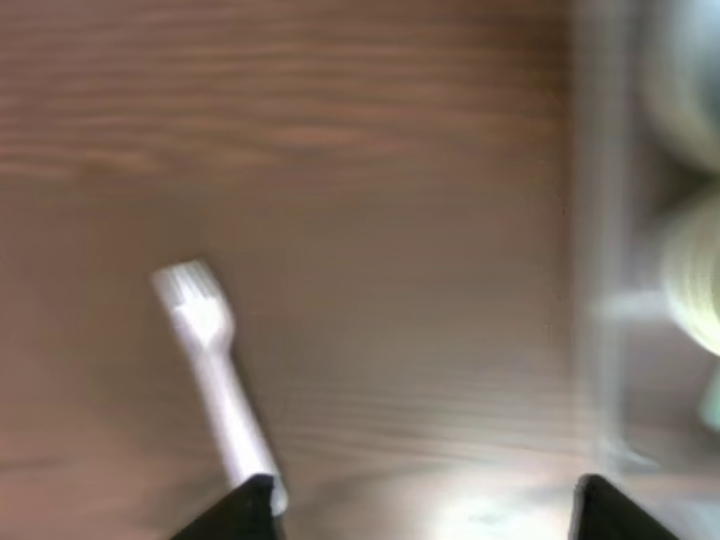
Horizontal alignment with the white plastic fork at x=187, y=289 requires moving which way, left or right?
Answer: left
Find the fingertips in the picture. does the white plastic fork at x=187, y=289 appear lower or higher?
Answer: higher
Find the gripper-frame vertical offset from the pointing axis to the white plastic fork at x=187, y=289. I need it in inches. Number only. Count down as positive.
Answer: 2.6
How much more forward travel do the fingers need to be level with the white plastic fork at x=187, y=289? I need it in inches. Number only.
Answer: 9.3
